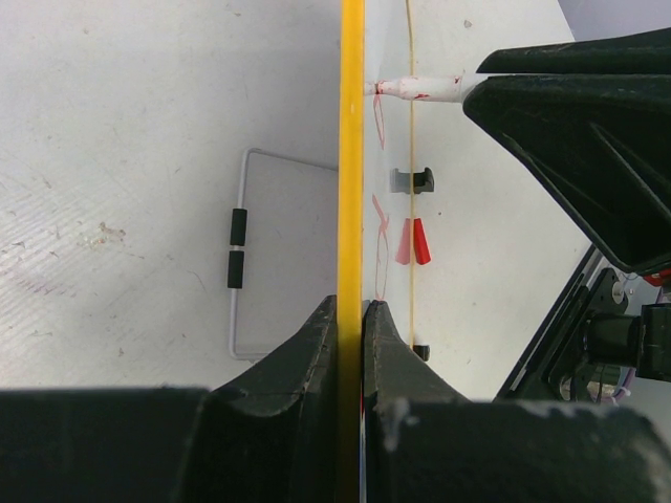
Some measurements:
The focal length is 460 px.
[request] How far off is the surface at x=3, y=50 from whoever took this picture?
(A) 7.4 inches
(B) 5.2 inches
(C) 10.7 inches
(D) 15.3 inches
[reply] (C)
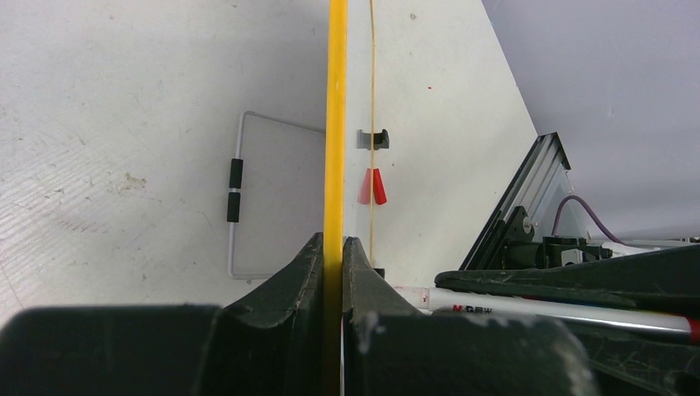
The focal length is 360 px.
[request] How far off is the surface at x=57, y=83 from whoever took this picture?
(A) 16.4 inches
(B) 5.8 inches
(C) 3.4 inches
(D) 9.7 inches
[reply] (D)
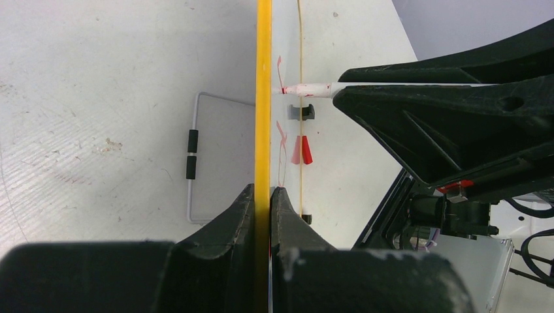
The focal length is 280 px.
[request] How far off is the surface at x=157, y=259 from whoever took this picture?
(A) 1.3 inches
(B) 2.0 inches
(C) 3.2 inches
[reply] (A)
